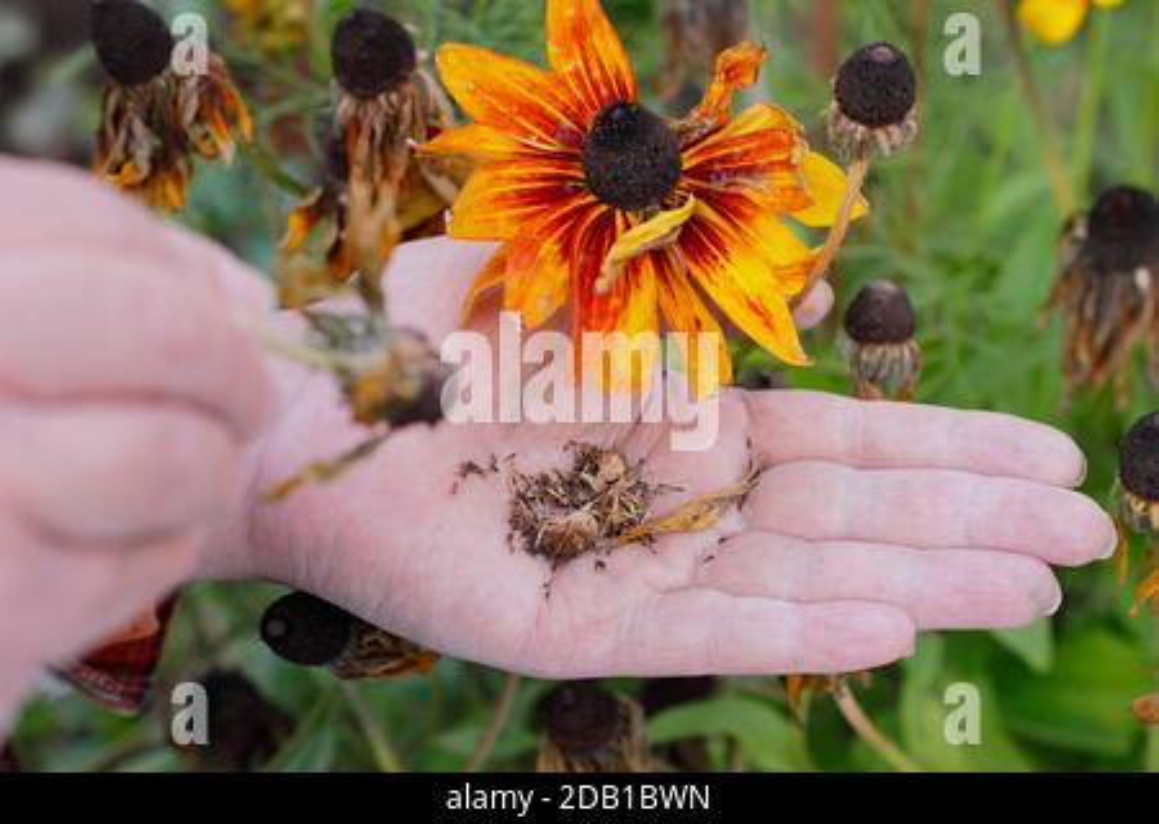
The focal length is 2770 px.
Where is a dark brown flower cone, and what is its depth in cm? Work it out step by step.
Position in the image: (338, 642)
Edge pixels: (263, 619), (431, 668)
Span in the image = √((431 − 263)² + (668 − 619)²) = 175 px
True span ≈ 3.7 cm
Distance = focal length × true span ÷ span in the image = 2770 × 3.7 ÷ 175 = 58.6 cm
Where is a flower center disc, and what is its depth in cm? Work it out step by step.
Position in the image: (632, 158)
Edge pixels: (616, 104), (645, 209)
Span in the image = √((645 − 616)² + (209 − 104)²) = 109 px
True span ≈ 2.2 cm
Distance = focal length × true span ÷ span in the image = 2770 × 2.2 ÷ 109 = 55.9 cm
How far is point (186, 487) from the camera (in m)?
0.439
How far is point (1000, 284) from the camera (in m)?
0.708
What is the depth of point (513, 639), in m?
0.559
